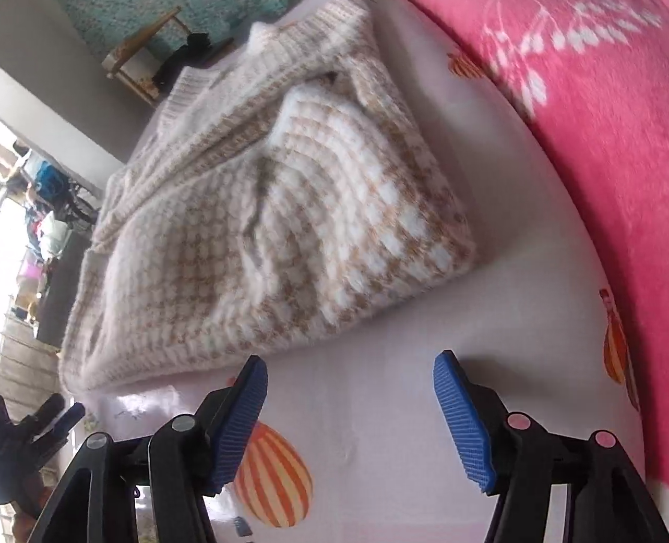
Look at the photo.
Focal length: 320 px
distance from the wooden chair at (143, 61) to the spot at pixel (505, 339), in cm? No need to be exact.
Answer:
About 195 centimetres.
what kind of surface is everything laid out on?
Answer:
it's a pale surface printed with striped hot air balloons.
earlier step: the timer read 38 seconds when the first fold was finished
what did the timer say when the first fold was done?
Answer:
38 seconds
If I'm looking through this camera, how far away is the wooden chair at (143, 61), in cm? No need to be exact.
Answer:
About 122 centimetres.
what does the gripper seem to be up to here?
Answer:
it looks like it's folding or handling a piece of clothing.
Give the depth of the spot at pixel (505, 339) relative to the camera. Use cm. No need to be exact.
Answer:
About 11 centimetres.
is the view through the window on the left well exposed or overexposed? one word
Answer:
overexposed
